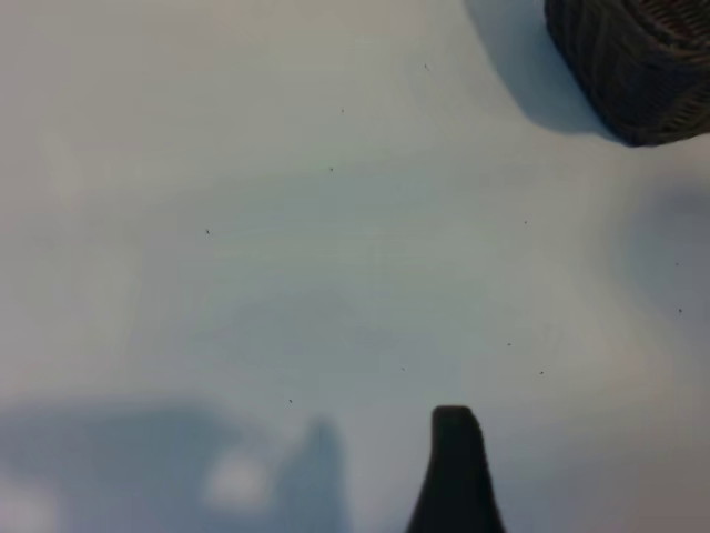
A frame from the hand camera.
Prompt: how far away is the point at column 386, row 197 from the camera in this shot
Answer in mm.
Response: ~402 millimetres

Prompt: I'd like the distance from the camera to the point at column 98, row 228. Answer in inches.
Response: ~15.3 inches

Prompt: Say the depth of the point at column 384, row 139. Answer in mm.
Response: ~423 millimetres

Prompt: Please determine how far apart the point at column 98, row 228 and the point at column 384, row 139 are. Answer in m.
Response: ~0.208 metres

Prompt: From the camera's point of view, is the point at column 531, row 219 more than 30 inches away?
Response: no

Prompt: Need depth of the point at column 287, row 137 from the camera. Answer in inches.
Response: ~16.6 inches

